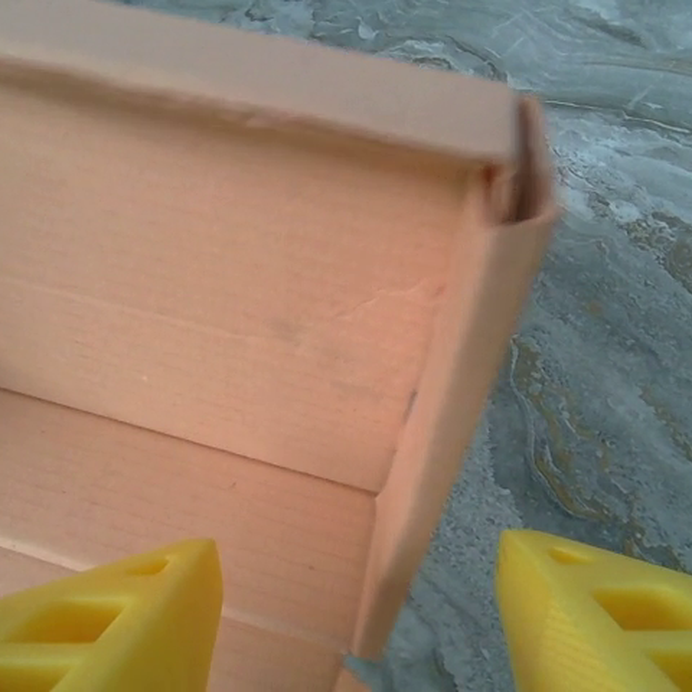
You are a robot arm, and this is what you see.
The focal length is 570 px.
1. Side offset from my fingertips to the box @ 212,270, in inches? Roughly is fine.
left: 1 in
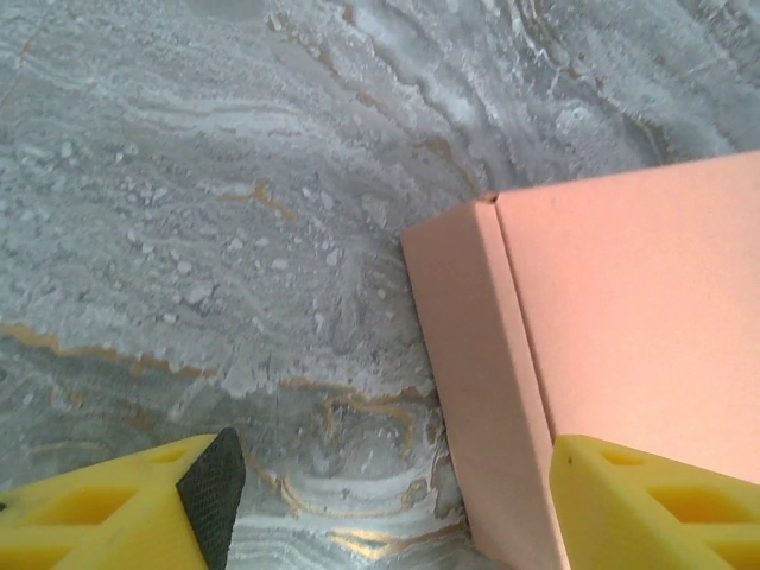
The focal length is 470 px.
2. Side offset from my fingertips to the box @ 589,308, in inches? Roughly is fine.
right: 2 in
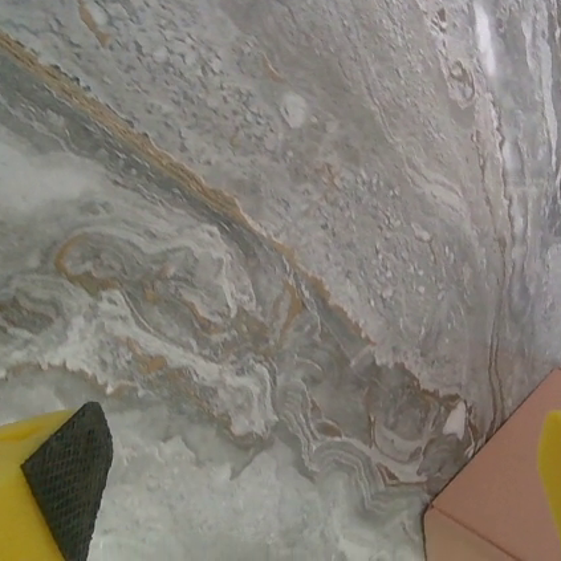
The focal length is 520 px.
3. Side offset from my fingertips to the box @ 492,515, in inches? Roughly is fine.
right: 3 in
